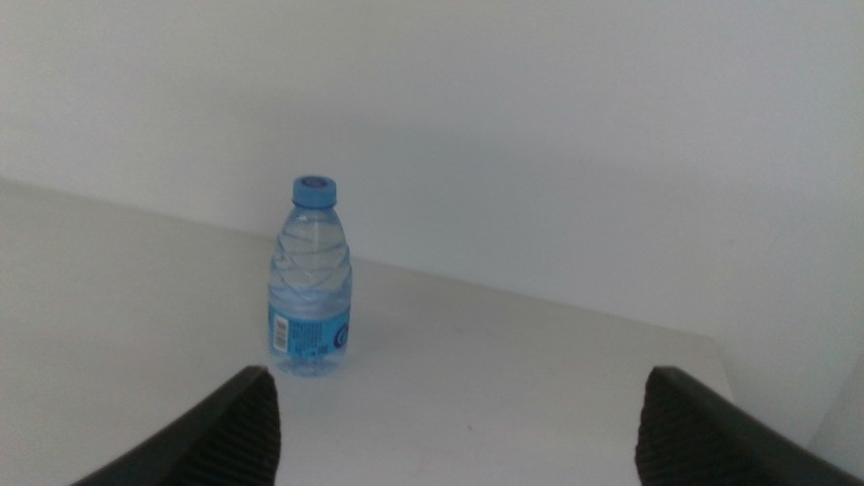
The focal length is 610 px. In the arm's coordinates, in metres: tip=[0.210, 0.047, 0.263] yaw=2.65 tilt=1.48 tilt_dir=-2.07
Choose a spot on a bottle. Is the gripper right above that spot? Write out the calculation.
Bottle: pixel (312, 277)
Going straight down, the gripper lands: below the picture
Error right in the picture ≈ -0.078 m
Error up in the picture ≈ 0.303 m
Picture right, in the arm's axes = (cos(yaw), sin(yaw)) = (cos(2.65), sin(2.65)) = (-0.882, 0.472)
Picture up, in the arm's axes = (-sin(yaw), cos(yaw)) = (-0.472, -0.882)
Move = error right * picture right + error up * picture up = -0.078 * (-0.882, 0.472) + 0.303 * (-0.472, -0.882) = (-0.074, -0.304) m
New position = tip + move = (0.210, 0.047) + (-0.074, -0.304) = (0.136, -0.257) m
Distance to move = sqrt((-0.074)^2 + (-0.304)^2) = 0.313 m
Lined up (within 0.02 m)? 0.313 >= 0.02, so no
